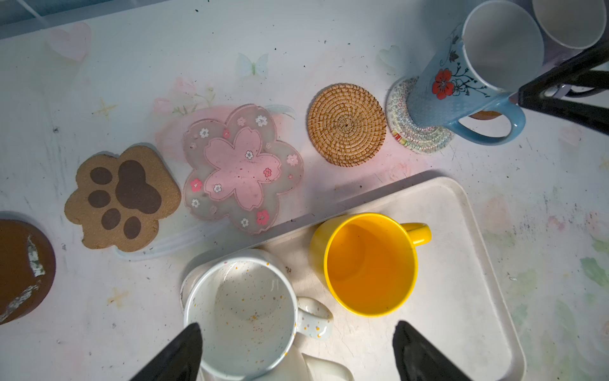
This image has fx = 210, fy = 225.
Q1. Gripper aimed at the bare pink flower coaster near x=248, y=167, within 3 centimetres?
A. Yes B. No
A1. B

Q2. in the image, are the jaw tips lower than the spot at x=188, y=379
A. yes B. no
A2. B

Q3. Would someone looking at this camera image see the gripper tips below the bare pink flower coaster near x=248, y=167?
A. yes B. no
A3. A

